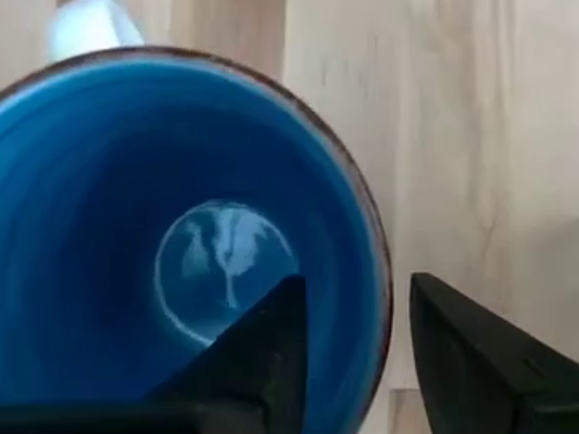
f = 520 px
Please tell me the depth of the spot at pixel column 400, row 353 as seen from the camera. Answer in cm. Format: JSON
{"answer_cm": 18.1}

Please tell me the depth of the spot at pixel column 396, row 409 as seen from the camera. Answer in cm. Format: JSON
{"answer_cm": 18.0}

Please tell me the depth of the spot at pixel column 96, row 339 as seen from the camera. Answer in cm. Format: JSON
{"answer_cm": 13.2}

